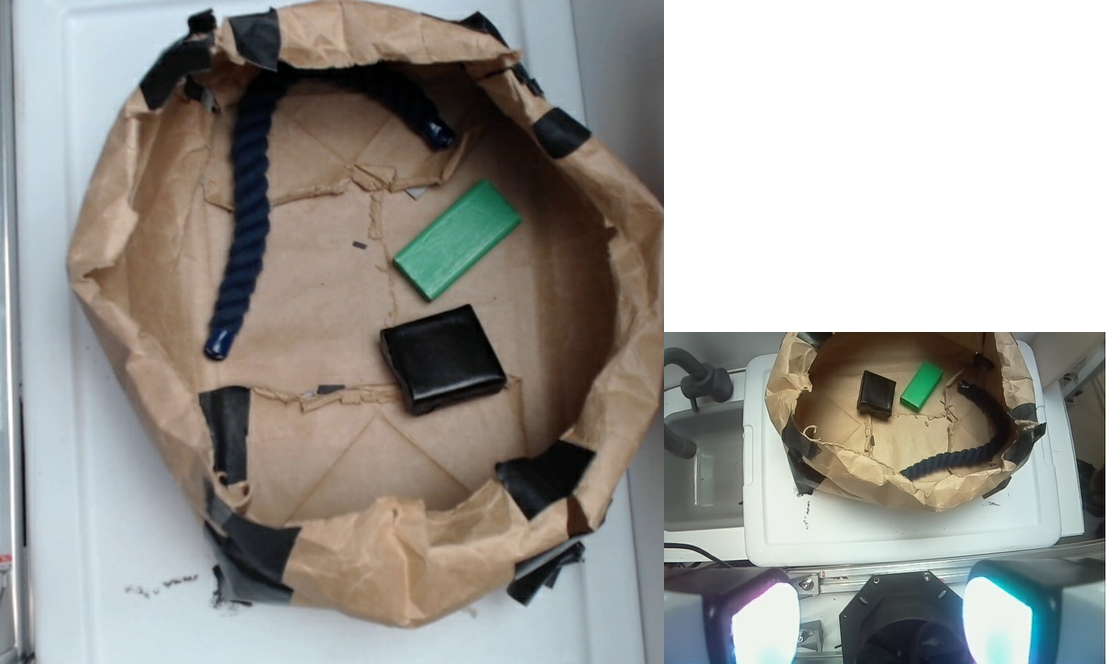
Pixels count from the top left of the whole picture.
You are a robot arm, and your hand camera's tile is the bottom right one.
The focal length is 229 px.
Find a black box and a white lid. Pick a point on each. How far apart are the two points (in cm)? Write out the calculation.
Black box: at (877, 392), depth ≈ 27.6 cm
White lid: at (900, 530), depth ≈ 28.9 cm
Difference in the image plane ≈ 17.2 cm
Depth difference = 28.9 - 27.6 = 1.3 cm
Total distance = sqrt(difference in the image plane^2 + depth difference^2) = sqrt(17.2^2 + 1.3^2) = 17.2 cm
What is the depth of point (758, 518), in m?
0.293
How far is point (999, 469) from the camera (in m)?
0.181
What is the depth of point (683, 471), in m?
0.318
